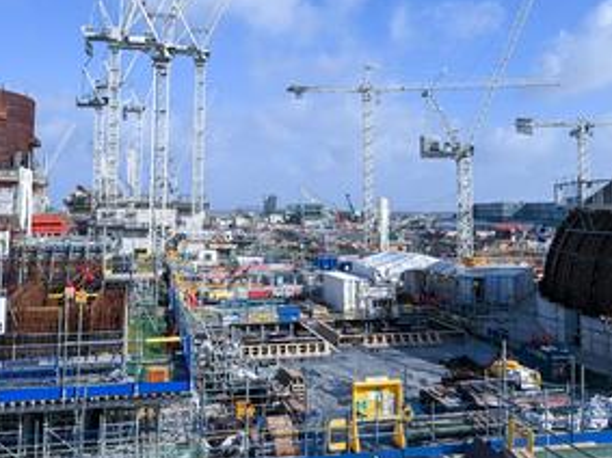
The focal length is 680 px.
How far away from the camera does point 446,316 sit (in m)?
53.8

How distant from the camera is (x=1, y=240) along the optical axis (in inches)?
2230

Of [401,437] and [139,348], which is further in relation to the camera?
[139,348]

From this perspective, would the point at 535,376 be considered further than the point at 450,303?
No

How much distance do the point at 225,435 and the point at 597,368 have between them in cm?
2239

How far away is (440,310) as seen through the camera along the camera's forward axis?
5669 cm

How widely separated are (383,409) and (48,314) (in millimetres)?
16081

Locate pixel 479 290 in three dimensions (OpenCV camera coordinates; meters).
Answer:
(14.35, 5.01, 56.69)

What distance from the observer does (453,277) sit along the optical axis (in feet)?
192

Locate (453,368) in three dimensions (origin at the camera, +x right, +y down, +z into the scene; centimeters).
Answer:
(818, 766, 3833)

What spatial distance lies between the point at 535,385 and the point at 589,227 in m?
15.0

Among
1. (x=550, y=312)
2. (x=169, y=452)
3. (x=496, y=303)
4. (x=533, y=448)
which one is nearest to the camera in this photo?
(x=533, y=448)

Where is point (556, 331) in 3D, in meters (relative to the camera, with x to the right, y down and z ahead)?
(16.06, 6.49, 43.94)

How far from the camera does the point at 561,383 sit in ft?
120

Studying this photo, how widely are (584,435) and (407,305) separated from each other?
39.9m

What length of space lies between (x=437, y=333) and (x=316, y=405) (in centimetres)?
1888

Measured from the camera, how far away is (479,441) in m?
15.9

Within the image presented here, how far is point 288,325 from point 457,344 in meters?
13.0

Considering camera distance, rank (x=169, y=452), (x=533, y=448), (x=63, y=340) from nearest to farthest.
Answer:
(x=533, y=448), (x=169, y=452), (x=63, y=340)

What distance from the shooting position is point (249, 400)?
28525 mm

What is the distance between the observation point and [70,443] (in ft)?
76.1

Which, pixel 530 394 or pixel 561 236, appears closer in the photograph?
pixel 530 394

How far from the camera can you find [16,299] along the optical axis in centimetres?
3265
